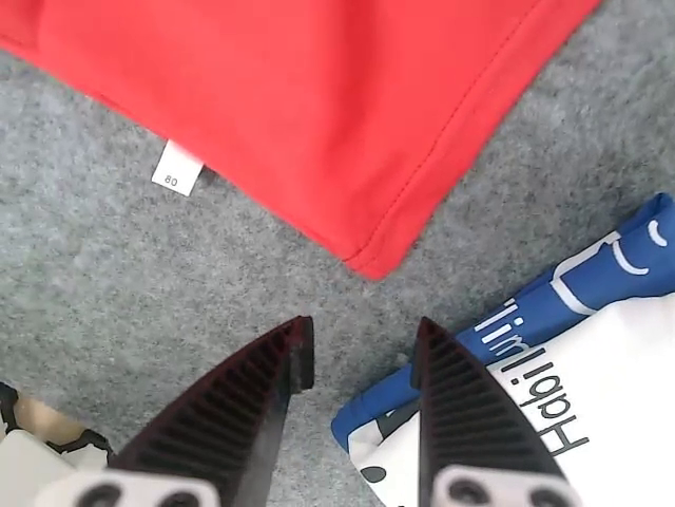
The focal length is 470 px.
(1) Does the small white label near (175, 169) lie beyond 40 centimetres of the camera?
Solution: No
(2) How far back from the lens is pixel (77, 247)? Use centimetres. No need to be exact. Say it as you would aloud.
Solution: Twenty centimetres
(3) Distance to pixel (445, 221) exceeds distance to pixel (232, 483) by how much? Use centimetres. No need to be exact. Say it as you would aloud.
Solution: Twelve centimetres
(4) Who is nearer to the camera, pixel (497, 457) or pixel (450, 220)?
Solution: Pixel (497, 457)
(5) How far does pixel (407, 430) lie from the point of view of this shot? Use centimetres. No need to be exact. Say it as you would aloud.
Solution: Twenty centimetres
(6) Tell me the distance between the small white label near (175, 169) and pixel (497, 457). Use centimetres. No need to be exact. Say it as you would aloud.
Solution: Fifteen centimetres
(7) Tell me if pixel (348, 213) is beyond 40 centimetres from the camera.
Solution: No
